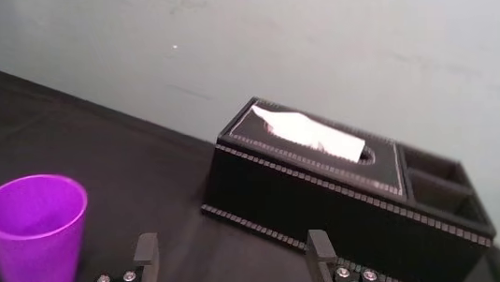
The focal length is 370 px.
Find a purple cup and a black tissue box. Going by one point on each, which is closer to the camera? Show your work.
Purple cup: pixel (32, 218), depth ~ 27.7 cm
Black tissue box: pixel (402, 214), depth ~ 30.5 cm
Comparison: 27.7 < 30.5
Answer: purple cup
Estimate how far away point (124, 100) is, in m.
0.88
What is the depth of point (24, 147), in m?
0.43
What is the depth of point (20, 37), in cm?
91.8
